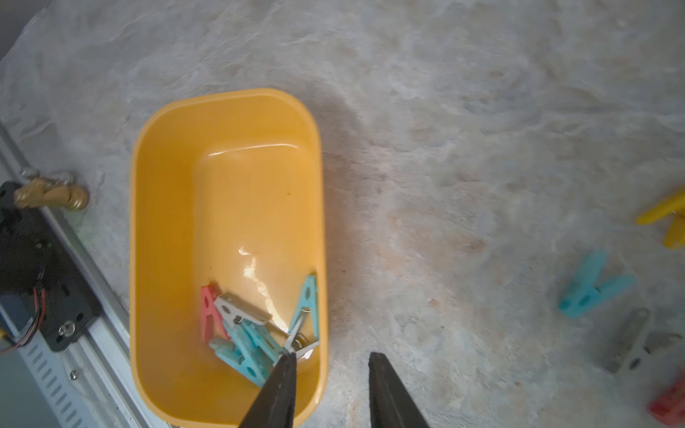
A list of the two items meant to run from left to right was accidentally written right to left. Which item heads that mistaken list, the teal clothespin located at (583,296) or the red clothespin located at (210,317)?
the teal clothespin
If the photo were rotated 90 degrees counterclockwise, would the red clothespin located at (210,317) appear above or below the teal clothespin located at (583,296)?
below
